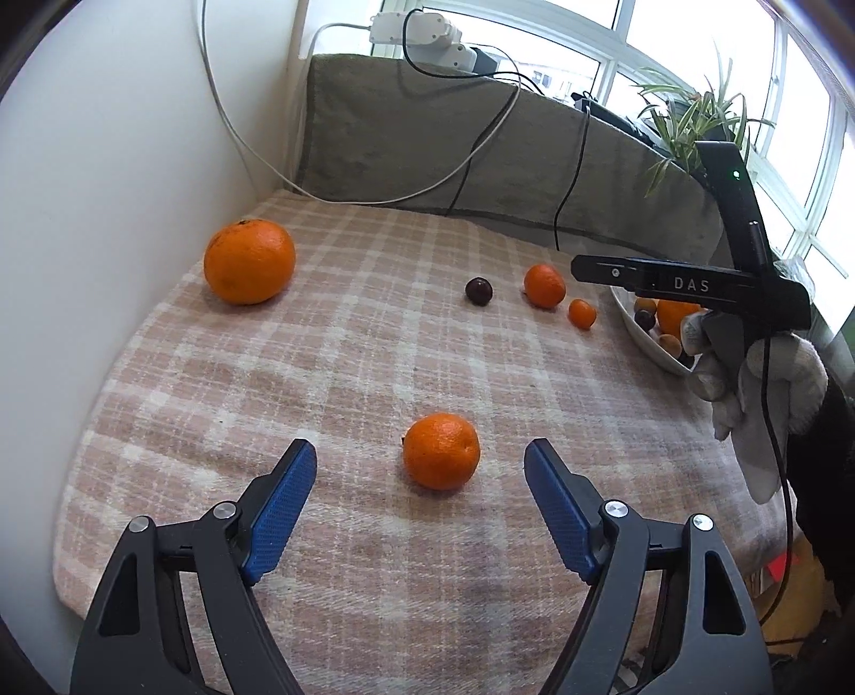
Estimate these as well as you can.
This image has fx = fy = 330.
Given the location of the tiny tangerine at (583, 315), what camera-frame translation (left/right, up/down, forward/back) would bring the small orange at (441, 447) to it?
Options: right: 141 millimeters, then down: 77 millimeters, then forward: 136 millimeters | left: 141 millimeters, then down: 77 millimeters, then forward: 136 millimeters | right: 141 millimeters, then up: 77 millimeters, then forward: 136 millimeters | left: 141 millimeters, then up: 77 millimeters, then forward: 136 millimeters
right: 141 millimeters, then up: 77 millimeters, then forward: 136 millimeters
Does the small orange at (441, 447) have a width smaller than 50 millimeters?
Options: No | Yes
Yes
